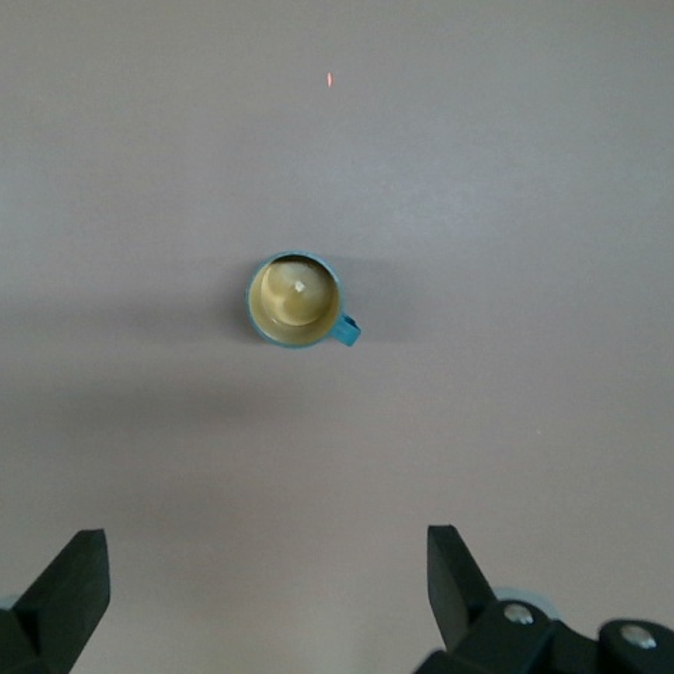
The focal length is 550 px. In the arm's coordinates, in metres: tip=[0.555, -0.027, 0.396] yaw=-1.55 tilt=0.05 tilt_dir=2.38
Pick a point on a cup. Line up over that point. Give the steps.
Cup: pixel (292, 298)
Going straight down, the gripper lands at: (303, 342)
Gap right in the picture ~ -0.011 m
Gap up in the picture ~ 0.040 m
Picture right, in the arm's axes = (cos(yaw), sin(yaw)) = (cos(-1.55), sin(-1.55)) = (0.021, -1.000)
Picture up, in the arm's axes = (-sin(yaw), cos(yaw)) = (1.000, 0.021)
Move = gap right * picture right + gap up * picture up = -0.011 * (0.021, -1.000) + 0.040 * (1.000, 0.021) = (0.040, 0.012) m
Goal = tip + move = (0.555, -0.027) + (0.040, 0.012) = (0.595, -0.015) m
Length of the move = sqrt(0.040**2 + 0.012**2) = 0.042 m
Lined up to begin with (within 0.02 m)? 0.042 >= 0.02, so no
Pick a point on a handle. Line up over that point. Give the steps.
Handle: pixel (346, 330)
Going straight down, the gripper lands at: (303, 342)
Gap right in the picture ~ 0.041 m
Gap up in the picture ~ 0.010 m
Picture right, in the arm's axes = (cos(yaw), sin(yaw)) = (cos(-1.55), sin(-1.55)) = (0.021, -1.000)
Picture up, in the arm's axes = (-sin(yaw), cos(yaw)) = (1.000, 0.021)
Move = gap right * picture right + gap up * picture up = 0.041 * (0.021, -1.000) + 0.010 * (1.000, 0.021) = (0.011, -0.041) m
Goal = tip + move = (0.555, -0.027) + (0.011, -0.041) = (0.566, -0.068) m
Length of the move = sqrt(0.011**2 + (-0.041)**2) = 0.042 m
Lined up to begin with (within 0.02 m)? 0.042 >= 0.02, so no
